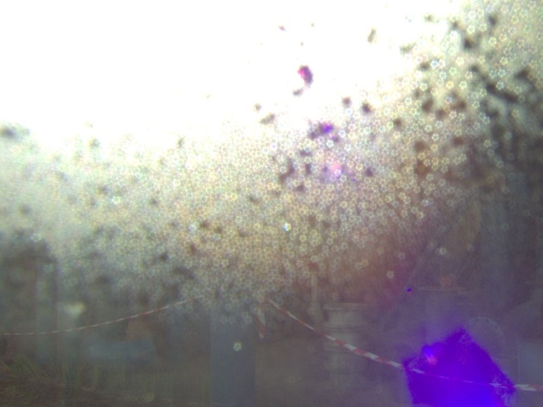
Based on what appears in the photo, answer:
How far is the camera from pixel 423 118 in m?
15.6

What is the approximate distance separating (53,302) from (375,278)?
21.2 feet

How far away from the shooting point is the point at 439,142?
17.7 metres

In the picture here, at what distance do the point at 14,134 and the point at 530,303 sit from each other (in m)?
19.3

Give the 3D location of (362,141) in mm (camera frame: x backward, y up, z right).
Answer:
(-18442, 1884, 2879)

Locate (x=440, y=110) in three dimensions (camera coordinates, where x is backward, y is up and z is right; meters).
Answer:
(-14.69, 2.29, 4.31)

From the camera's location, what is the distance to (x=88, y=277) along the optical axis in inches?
276

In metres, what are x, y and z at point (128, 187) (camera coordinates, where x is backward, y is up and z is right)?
(-7.50, 0.18, -1.67)

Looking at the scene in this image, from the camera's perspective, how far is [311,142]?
1931 centimetres

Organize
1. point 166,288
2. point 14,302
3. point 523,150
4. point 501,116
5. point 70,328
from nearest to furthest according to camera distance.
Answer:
point 70,328 < point 166,288 < point 14,302 < point 501,116 < point 523,150

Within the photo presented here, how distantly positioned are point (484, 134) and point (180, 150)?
1093 cm

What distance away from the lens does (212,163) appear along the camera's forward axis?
79.3 feet

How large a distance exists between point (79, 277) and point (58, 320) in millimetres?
605

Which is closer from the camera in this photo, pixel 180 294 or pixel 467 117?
pixel 180 294

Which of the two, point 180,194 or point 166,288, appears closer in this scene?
point 166,288

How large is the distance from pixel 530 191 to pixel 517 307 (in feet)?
4.89

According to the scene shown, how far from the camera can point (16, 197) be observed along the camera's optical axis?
1316cm

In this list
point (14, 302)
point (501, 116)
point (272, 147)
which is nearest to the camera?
point (14, 302)

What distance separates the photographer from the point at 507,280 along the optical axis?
6451mm

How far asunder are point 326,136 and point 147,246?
8.07 m

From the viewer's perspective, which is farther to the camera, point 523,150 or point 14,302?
point 523,150

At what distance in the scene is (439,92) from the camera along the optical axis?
1314 cm

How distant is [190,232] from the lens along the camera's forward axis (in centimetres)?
1377
